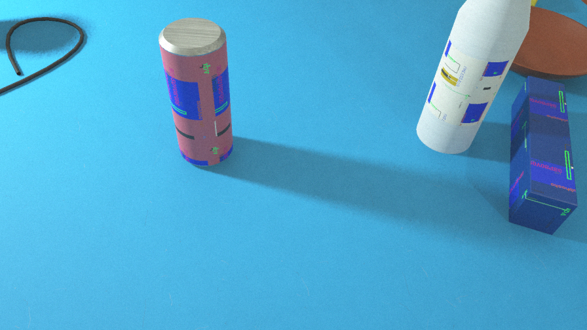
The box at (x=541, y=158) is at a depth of 16 inches.
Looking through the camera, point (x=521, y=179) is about 16 inches away.
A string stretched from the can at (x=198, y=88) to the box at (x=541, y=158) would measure 12 inches.
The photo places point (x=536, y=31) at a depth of 25 inches.
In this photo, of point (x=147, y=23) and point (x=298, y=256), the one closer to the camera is point (x=298, y=256).
